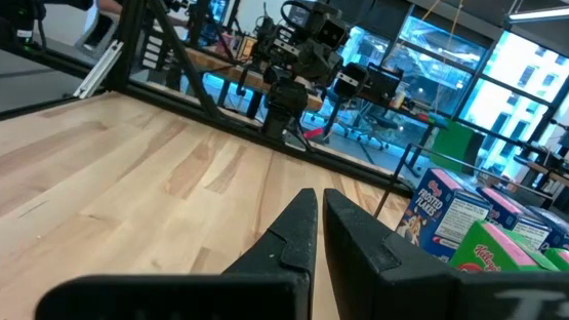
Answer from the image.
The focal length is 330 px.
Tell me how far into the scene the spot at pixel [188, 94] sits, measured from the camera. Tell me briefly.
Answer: The spot at pixel [188, 94] is at a depth of 0.808 metres.
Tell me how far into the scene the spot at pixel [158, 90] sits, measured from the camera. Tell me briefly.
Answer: The spot at pixel [158, 90] is at a depth of 0.754 metres.
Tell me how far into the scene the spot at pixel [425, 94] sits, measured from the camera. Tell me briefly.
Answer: The spot at pixel [425, 94] is at a depth of 4.228 metres.
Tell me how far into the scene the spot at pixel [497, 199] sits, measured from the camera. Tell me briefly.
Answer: The spot at pixel [497, 199] is at a depth of 0.375 metres.
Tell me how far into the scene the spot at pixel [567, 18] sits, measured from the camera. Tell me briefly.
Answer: The spot at pixel [567, 18] is at a depth of 3.824 metres.
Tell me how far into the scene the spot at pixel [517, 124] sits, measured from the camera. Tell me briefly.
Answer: The spot at pixel [517, 124] is at a depth of 4.192 metres.
